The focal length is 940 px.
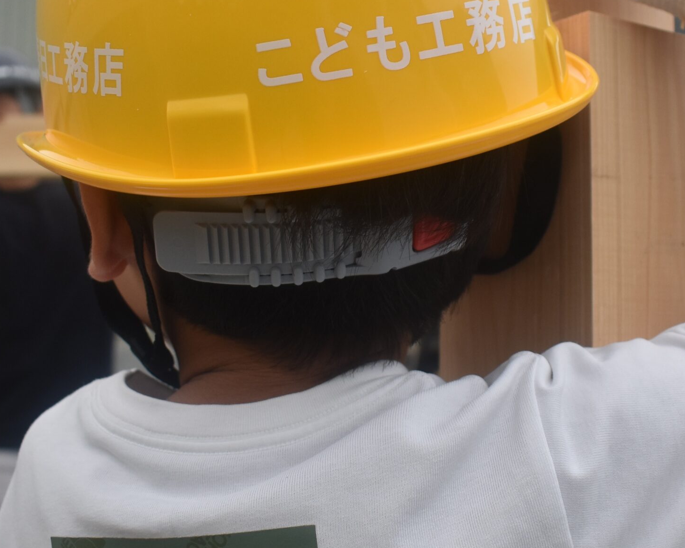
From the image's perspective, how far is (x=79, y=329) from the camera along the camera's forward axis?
3603mm

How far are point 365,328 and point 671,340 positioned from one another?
1.06ft

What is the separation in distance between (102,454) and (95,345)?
8.68ft

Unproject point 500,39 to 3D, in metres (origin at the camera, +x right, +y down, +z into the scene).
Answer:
(0.17, -0.26, 1.02)

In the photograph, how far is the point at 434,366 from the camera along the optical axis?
4.76 m

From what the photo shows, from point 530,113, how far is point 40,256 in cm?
290

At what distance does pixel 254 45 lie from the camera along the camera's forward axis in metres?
0.97

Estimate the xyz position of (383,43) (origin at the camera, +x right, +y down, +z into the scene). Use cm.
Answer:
(4, -24, 97)

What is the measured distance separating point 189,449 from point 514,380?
341mm

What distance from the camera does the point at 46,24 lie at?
3.77 ft

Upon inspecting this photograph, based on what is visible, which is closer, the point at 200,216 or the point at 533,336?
the point at 200,216

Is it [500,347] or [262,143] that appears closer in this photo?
[262,143]

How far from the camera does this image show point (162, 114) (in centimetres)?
102

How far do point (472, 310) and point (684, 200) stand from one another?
33cm

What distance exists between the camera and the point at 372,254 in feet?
3.20

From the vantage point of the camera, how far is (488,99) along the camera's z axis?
101 centimetres

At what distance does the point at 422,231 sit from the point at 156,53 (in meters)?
0.34

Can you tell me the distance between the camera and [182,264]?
1008mm

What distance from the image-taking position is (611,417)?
88 cm

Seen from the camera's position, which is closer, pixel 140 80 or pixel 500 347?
pixel 140 80

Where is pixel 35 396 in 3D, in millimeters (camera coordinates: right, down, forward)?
(-1112, 445, 3496)
